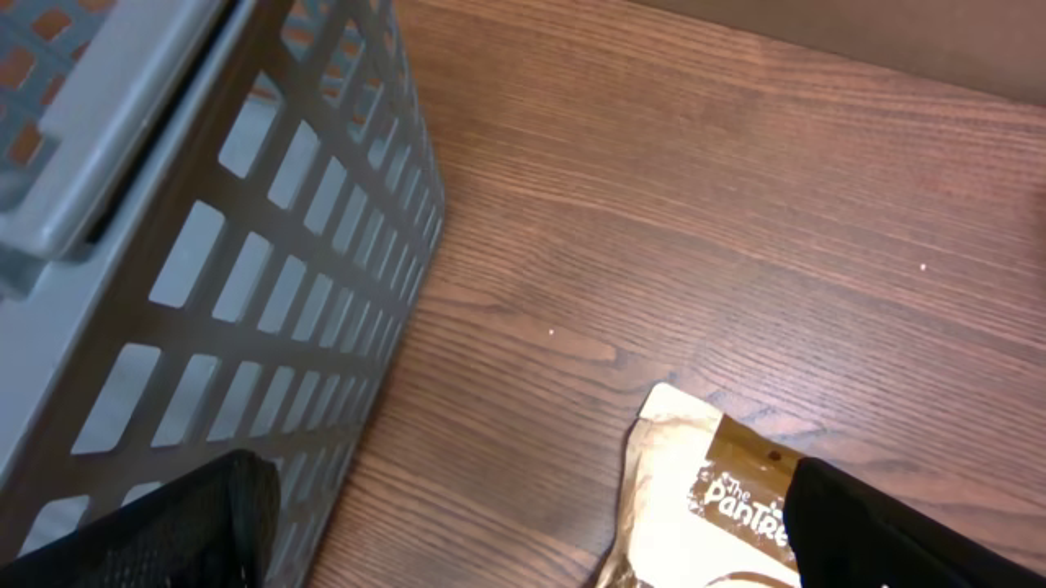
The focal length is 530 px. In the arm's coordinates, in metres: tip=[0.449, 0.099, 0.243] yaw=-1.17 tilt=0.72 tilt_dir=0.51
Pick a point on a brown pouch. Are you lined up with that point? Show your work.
Brown pouch: pixel (706, 479)
Where the gripper would land if lowered straight down: (556, 449)
Gap right in the image ≈ 0.085 m
Gap up in the image ≈ -0.015 m
Image right, in the arm's axes = (cos(yaw), sin(yaw)) = (cos(-1.17), sin(-1.17)) = (0.390, -0.921)
Image up, in the arm's axes = (-sin(yaw), cos(yaw)) = (0.921, 0.390)
Move = gap right × image right + gap up × image up = 0.085 × (0.390, -0.921) + (-0.015) × (0.921, 0.390) = (0.019, -0.084) m
Goal = tip + move = (0.449, 0.099) + (0.019, -0.084) = (0.468, 0.015) m
Length of the move = √(0.019² + (-0.084)²) = 0.086 m
Lined up (within 0.02 m)? 0.086 ≥ 0.02, so no
